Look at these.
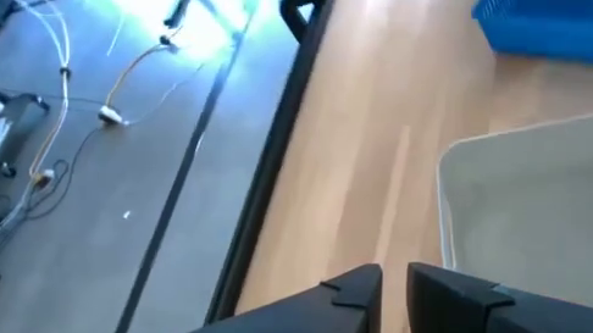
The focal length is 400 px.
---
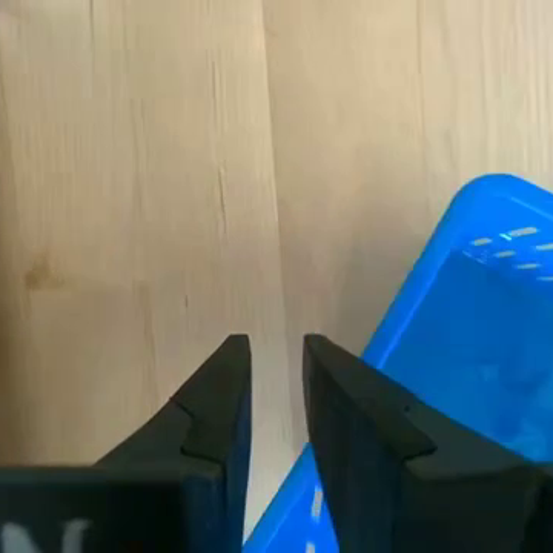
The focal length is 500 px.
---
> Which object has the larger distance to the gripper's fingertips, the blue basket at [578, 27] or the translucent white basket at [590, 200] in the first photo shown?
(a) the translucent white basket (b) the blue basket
(b) the blue basket
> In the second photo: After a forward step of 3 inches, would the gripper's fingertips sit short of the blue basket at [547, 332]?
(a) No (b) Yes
(a) No
